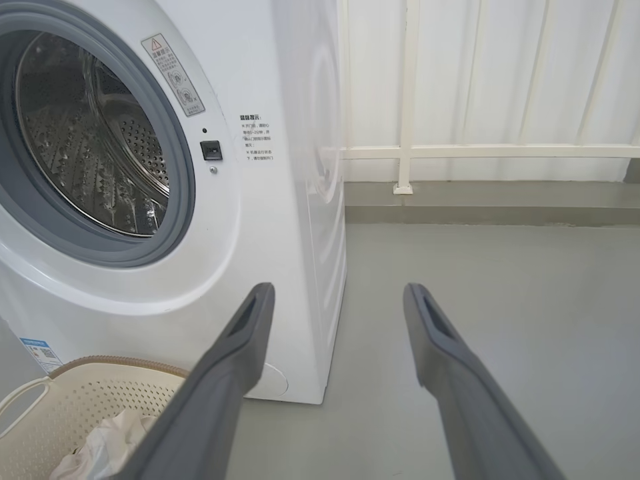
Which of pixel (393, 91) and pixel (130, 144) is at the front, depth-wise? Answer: Pixel (130, 144)
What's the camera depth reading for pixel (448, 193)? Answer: 45.8 inches
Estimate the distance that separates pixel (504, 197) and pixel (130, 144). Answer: 45.0 inches
